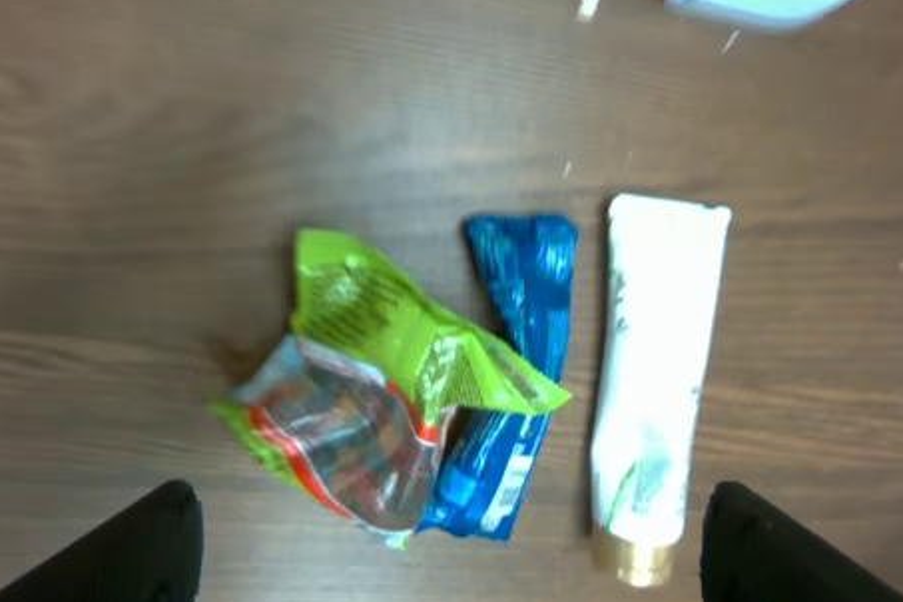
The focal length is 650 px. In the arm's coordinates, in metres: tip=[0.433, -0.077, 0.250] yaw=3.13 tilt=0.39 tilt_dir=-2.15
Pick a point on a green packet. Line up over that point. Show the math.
Green packet: pixel (367, 313)
Where the gripper would land: (339, 301)
Gap right in the picture ≈ 0.012 m
Gap up in the picture ≈ -0.006 m
Picture right, in the arm's axes = (cos(yaw), sin(yaw)) = (cos(3.13), sin(3.13)) = (-1.000, 0.012)
Picture up, in the arm's axes = (-sin(yaw), cos(yaw)) = (-0.012, -1.000)
Move = gap right × picture right + gap up × picture up = 0.012 × (-1.000, 0.012) + (-0.006) × (-0.012, -1.000) = (-0.012, 0.006) m
Target = tip + move = (0.433, -0.077) + (-0.012, 0.006) = (0.421, -0.071) m
Distance to move = √((-0.012)² + 0.006²) = 0.013 m
Lined up already (within 0.02 m)? 0.013 < 0.02, so yes
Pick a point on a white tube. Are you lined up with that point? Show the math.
White tube: pixel (668, 234)
Where the gripper would land: (339, 301)
Gap right in the picture ≈ 0.186 m
Gap up in the picture ≈ 0.031 m
Picture right, in the arm's axes = (cos(yaw), sin(yaw)) = (cos(3.13), sin(3.13)) = (-1.000, 0.012)
Picture up, in the arm's axes = (-sin(yaw), cos(yaw)) = (-0.012, -1.000)
Move = gap right × picture right + gap up × picture up = 0.186 × (-1.000, 0.012) + 0.031 × (-0.012, -1.000) = (-0.186, -0.029) m
Target = tip + move = (0.433, -0.077) + (-0.186, -0.029) = (0.247, -0.106) m
Distance to move = √((-0.186)² + (-0.029)²) = 0.188 m
Lined up (within 0.02 m)? 0.188 ≥ 0.02, so no
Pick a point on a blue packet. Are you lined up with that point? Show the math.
Blue packet: pixel (523, 246)
Where the gripper would land: (339, 301)
Gap right in the picture ≈ 0.097 m
Gap up in the picture ≈ 0.024 m
Picture right, in the arm's axes = (cos(yaw), sin(yaw)) = (cos(3.13), sin(3.13)) = (-1.000, 0.012)
Picture up, in the arm's axes = (-sin(yaw), cos(yaw)) = (-0.012, -1.000)
Move = gap right × picture right + gap up × picture up = 0.097 × (-1.000, 0.012) + 0.024 × (-0.012, -1.000) = (-0.097, -0.023) m
Target = tip + move = (0.433, -0.077) + (-0.097, -0.023) = (0.336, -0.100) m
Distance to move = √((-0.097)² + (-0.023)²) = 0.100 m
Lined up (within 0.02 m)? 0.100 ≥ 0.02, so no
